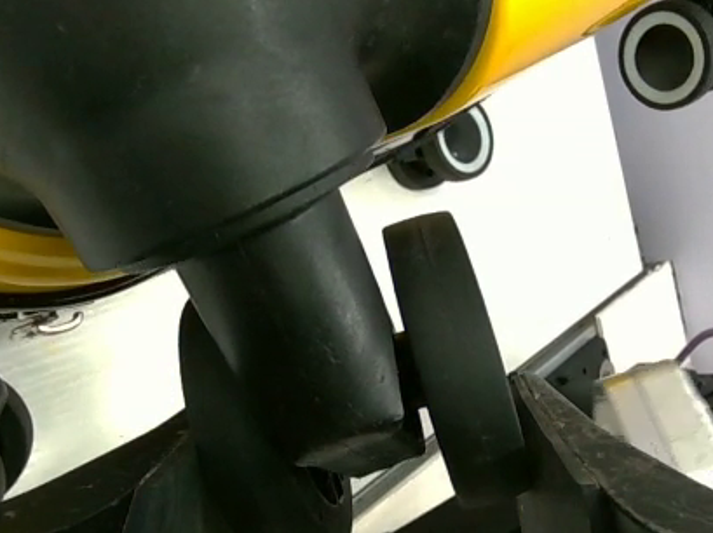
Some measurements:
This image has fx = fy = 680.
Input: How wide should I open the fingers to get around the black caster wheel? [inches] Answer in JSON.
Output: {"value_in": 0.5}
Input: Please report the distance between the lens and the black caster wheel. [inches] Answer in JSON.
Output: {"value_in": 4.3}
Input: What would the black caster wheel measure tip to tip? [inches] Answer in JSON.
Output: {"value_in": 2.0}
